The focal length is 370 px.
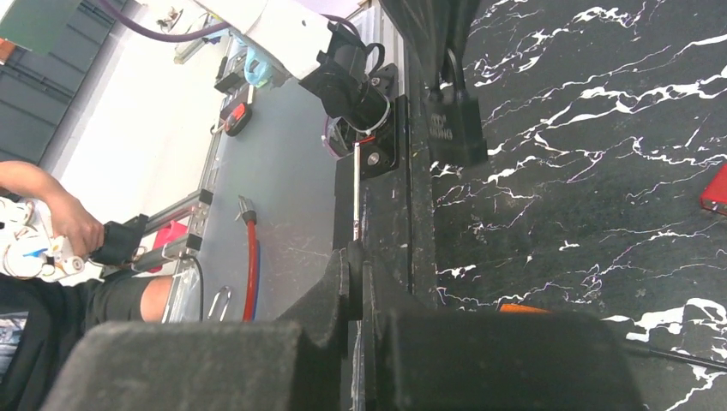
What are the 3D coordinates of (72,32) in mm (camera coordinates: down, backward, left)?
(-977, -2024, 1606)

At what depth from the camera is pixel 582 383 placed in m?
0.030

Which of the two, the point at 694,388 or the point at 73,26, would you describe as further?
the point at 73,26

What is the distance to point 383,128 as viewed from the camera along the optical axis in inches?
21.21

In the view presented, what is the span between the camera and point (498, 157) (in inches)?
15.93

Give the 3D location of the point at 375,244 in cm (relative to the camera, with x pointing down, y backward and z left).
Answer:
(4.5, -47.2, -1.5)

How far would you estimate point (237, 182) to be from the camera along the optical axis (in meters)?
0.775

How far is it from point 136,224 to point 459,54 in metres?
0.981

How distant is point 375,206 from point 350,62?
0.606 feet

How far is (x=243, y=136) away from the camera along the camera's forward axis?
0.843 m

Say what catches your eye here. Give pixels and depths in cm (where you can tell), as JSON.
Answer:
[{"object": "padlock", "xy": [454, 128], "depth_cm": 25.8}, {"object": "key", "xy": [356, 196]}]

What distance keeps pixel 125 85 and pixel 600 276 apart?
2.387 meters

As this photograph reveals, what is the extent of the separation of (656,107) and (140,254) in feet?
3.376

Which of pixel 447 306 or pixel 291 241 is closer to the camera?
pixel 447 306

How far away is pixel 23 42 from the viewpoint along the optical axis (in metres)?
0.721

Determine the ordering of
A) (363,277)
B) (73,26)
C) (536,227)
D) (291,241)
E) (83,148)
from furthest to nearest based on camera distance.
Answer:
1. (73,26)
2. (83,148)
3. (291,241)
4. (536,227)
5. (363,277)

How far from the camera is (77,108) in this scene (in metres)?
1.925

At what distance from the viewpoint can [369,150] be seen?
1.789 feet
